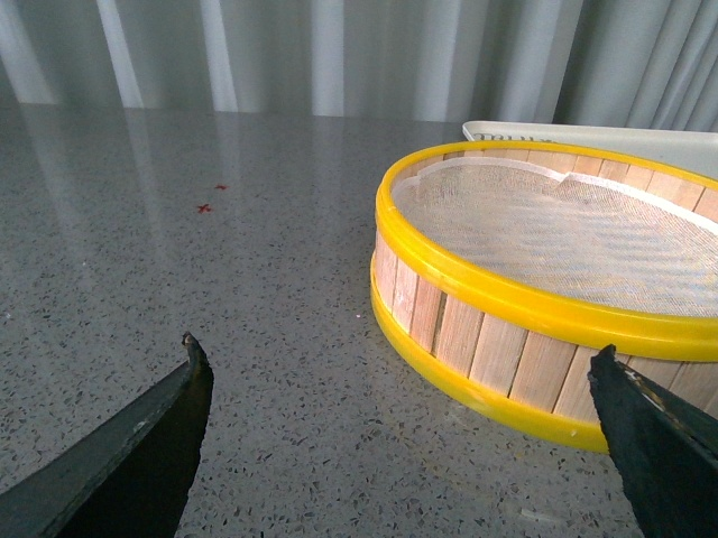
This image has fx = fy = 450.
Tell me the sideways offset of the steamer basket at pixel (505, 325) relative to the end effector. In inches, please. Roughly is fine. right 2 in
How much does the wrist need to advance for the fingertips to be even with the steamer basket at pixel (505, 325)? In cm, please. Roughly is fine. approx. 6 cm
